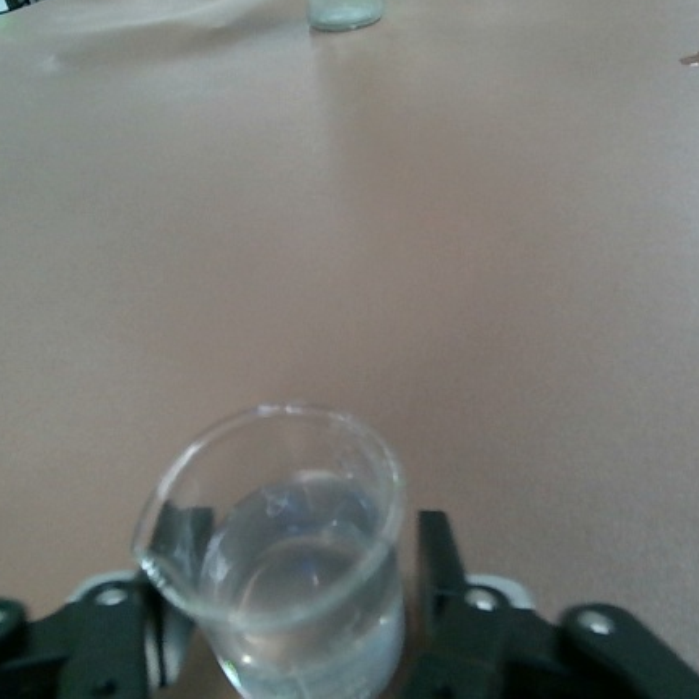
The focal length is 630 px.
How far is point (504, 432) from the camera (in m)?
0.197
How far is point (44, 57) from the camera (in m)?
0.589
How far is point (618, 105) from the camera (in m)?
0.374
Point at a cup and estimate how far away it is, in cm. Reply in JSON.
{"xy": [266, 533], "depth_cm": 15.9}
